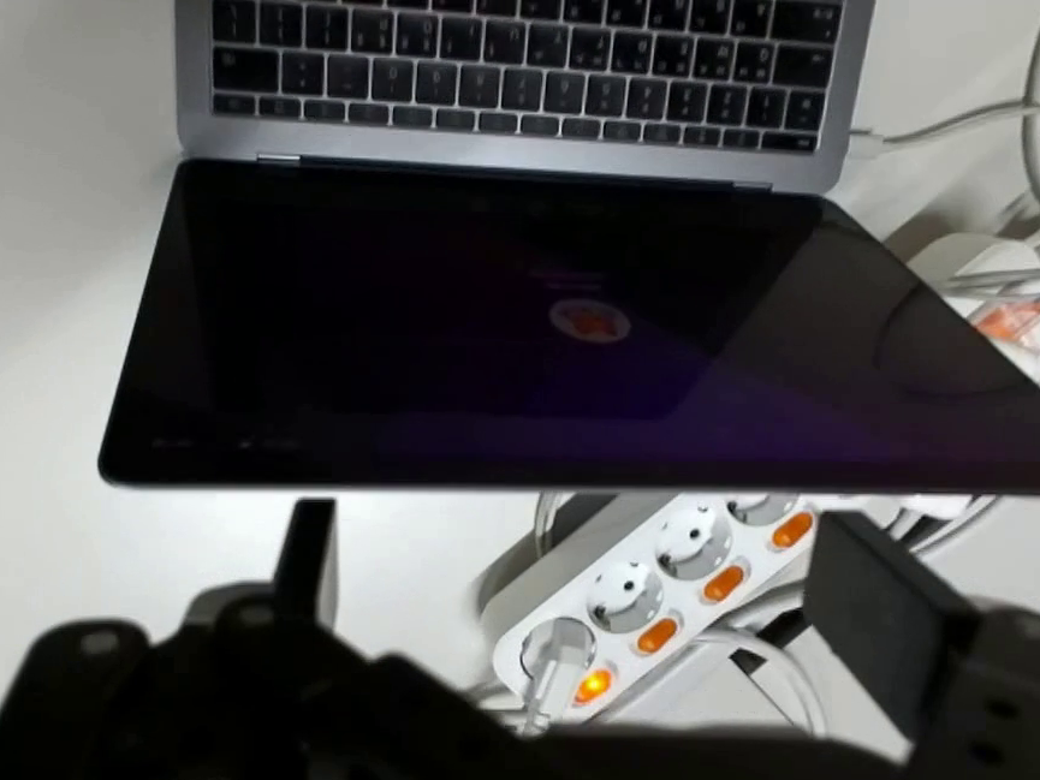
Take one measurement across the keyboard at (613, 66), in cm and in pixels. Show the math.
Physical span ≈ 27.3 cm
Endpoints: (213, 46), (830, 78)
Span in the image = sqrt((830 - 213)^2 + (78 - 46)^2) = 618 px
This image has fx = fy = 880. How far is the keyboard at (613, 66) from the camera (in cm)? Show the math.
Distance = focal length * physical span / span in the image = 880 * 27.3 / 618 = 38.9 cm
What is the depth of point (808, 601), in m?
0.16
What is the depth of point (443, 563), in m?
0.46
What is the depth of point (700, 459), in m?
0.25
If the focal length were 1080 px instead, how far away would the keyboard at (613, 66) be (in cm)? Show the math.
Distance = focal length * physical span / span in the image = 1080 * 27.3 / 618 = 47.7 cm
